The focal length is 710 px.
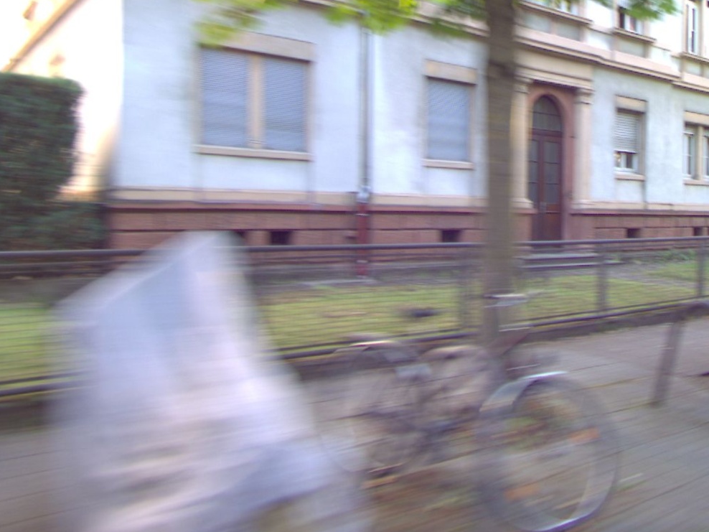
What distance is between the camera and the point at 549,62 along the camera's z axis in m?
15.1

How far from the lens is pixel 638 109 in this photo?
17.2 metres

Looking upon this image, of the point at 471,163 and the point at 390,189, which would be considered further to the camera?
the point at 471,163

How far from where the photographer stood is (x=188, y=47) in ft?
37.8

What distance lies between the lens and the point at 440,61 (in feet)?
44.9

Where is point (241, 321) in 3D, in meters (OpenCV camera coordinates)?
(-1.16, 0.55, 7.89)

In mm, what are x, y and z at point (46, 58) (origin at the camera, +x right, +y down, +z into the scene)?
(-6213, -4112, 15532)

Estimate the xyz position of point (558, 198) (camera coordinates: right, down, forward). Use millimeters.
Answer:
(4752, -1487, 16070)

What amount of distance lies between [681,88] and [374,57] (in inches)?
401

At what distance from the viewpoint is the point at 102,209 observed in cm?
1157

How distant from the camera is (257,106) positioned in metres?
12.3

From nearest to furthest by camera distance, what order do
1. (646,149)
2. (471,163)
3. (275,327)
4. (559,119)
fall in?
(275,327) → (471,163) → (559,119) → (646,149)

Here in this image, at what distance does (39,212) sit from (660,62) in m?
14.6

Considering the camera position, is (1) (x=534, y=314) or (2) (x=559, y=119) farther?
(2) (x=559, y=119)

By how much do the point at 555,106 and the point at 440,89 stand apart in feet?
12.0

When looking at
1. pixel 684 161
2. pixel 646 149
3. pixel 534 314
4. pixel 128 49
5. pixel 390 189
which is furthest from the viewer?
pixel 684 161

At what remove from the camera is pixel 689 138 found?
19040 millimetres

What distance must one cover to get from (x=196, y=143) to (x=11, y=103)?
2.60 metres

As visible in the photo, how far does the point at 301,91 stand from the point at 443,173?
3.18 meters

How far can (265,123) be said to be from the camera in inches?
487

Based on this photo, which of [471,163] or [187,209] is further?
[471,163]

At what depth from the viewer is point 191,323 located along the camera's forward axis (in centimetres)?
795

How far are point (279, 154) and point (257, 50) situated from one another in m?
1.69
